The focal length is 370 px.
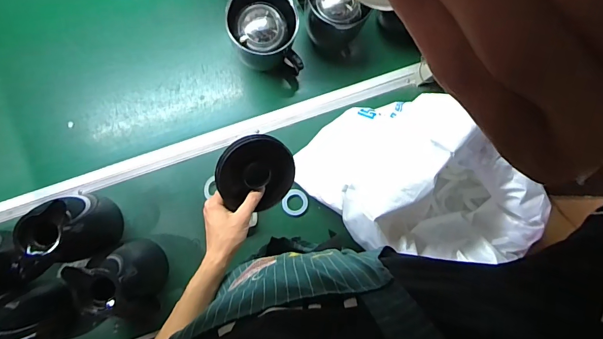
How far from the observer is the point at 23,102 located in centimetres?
81.3

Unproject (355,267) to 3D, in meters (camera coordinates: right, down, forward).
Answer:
(0.056, 0.102, 0.388)

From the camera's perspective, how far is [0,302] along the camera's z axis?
2.266 feet

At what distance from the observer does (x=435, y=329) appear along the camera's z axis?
0.257 meters

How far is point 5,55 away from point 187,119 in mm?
405

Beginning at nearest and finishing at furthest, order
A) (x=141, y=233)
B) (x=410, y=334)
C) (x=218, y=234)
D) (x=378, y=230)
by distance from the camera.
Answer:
(x=410, y=334) → (x=218, y=234) → (x=378, y=230) → (x=141, y=233)

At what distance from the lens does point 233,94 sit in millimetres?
836

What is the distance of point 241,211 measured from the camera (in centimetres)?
56.6

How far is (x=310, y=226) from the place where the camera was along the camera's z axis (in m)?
0.824

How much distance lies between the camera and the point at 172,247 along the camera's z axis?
80.6cm

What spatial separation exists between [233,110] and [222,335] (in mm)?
597

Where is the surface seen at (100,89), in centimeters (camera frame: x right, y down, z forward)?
(-44.2, -17.6, 82.5)

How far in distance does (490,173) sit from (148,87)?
70.6 centimetres

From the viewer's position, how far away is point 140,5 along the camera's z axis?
853mm

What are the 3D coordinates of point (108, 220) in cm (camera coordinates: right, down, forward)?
(-38.8, 10.3, 75.7)

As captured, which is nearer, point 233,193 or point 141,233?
point 233,193

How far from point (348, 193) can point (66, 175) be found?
600 millimetres

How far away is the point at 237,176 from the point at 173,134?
1.070 feet

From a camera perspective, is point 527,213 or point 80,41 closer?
point 527,213

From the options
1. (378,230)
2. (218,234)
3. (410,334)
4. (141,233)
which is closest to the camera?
(410,334)

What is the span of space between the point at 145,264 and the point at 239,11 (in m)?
0.514

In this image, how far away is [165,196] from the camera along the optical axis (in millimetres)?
804
